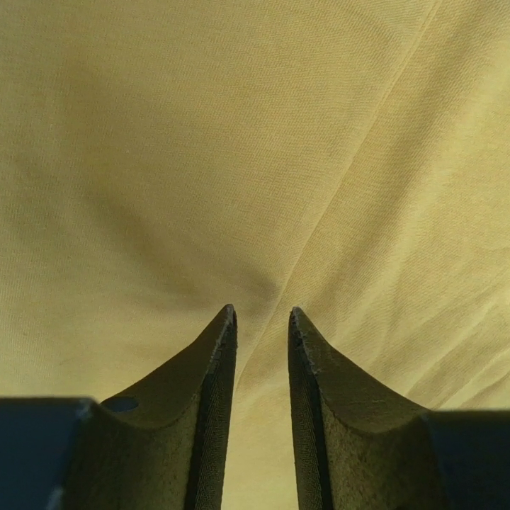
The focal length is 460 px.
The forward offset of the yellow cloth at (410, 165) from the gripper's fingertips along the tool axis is 3.0 centimetres.
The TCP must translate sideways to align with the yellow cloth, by 4.4 centimetres right.
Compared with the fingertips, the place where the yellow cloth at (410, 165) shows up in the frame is higher.
